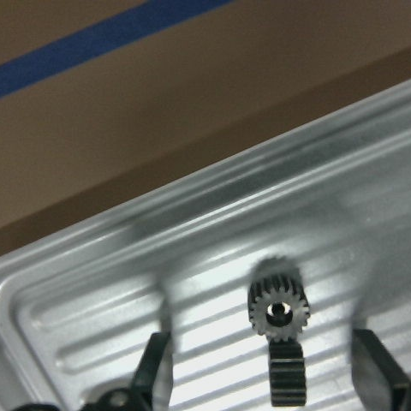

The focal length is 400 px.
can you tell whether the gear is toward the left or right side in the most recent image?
right

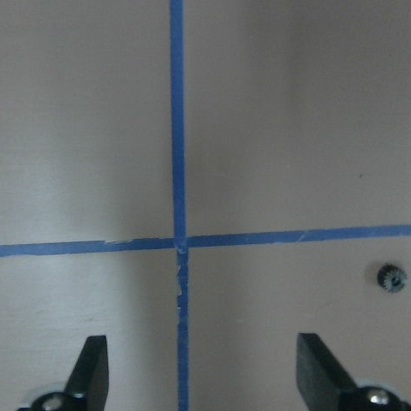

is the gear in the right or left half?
right

